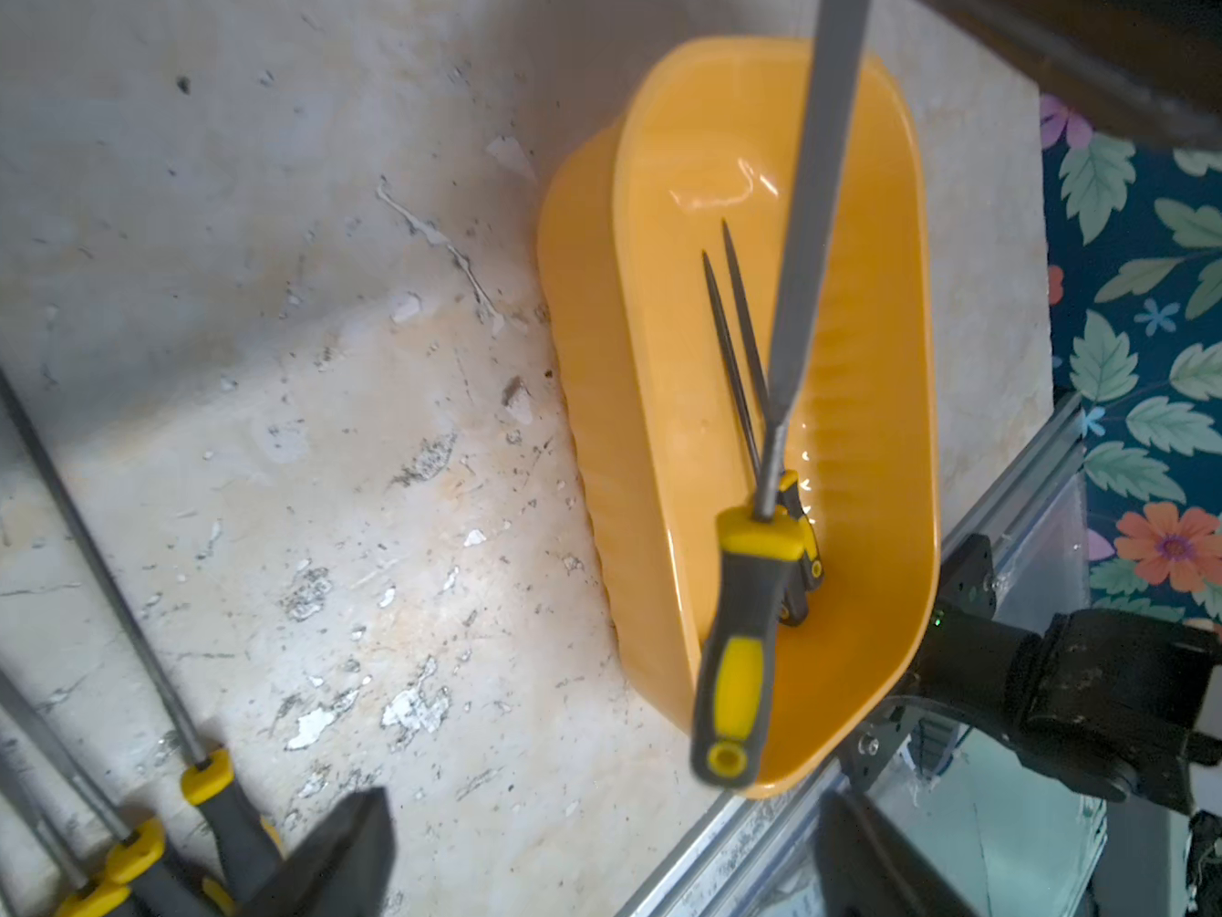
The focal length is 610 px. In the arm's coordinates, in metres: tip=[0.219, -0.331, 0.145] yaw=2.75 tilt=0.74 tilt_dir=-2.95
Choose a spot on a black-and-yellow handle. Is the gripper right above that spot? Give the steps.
Black-and-yellow handle: pixel (252, 856)
Spot straight below the gripper: (371, 607)
Gap right in the picture: about -0.038 m
Gap up in the picture: about -0.058 m
Picture right, in the arm's axes = (cos(yaw), sin(yaw)) = (cos(2.75), sin(2.75)) = (-0.924, 0.382)
Picture up, in the arm's axes = (-sin(yaw), cos(yaw)) = (-0.382, -0.924)
Move = gap right * picture right + gap up * picture up = -0.038 * (-0.924, 0.382) + (-0.058) * (-0.382, -0.924) = (0.057, 0.039) m
Target = tip + move = (0.219, -0.331) + (0.057, 0.039) = (0.276, -0.292) m
Distance to move = sqrt(0.057^2 + 0.039^2) = 0.069 m
Lined up (within 0.02 m)? 0.069 >= 0.02, so no
